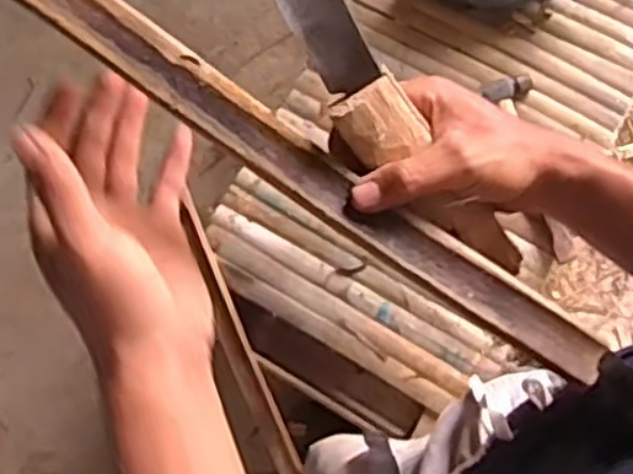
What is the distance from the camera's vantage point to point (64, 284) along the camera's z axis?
417mm

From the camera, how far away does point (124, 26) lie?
434 mm

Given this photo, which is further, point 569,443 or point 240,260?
point 240,260

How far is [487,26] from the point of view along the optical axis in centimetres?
103.2

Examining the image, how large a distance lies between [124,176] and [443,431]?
292 millimetres

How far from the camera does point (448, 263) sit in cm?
43.7

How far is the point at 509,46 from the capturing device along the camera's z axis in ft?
3.34

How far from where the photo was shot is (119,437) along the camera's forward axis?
411 mm

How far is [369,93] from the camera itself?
418mm

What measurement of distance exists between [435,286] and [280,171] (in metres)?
0.10

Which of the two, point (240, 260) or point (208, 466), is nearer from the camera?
point (208, 466)

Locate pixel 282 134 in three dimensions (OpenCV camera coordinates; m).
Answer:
(-0.017, -0.055, 0.438)

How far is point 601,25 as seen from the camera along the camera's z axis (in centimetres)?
100.2

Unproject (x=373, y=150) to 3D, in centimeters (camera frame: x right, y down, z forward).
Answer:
(3.0, -4.6, 43.1)

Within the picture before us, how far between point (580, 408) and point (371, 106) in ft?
0.76

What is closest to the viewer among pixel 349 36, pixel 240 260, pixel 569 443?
pixel 349 36

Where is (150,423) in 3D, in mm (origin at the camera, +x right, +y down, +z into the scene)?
(-73, 83, 415)

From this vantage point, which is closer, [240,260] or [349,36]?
[349,36]

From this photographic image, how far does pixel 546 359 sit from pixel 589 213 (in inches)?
3.32

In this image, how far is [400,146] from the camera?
1.423ft

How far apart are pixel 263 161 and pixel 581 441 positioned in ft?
0.83

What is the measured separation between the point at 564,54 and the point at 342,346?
463 mm

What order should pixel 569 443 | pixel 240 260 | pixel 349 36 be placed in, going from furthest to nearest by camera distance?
pixel 240 260
pixel 569 443
pixel 349 36
